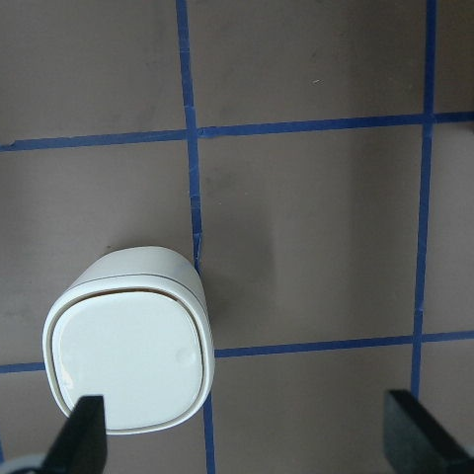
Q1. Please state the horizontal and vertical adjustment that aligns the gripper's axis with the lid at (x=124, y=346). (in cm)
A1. 7.5 to the left and 4.1 down

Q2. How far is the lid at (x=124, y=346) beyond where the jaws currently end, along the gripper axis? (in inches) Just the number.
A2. 7.1

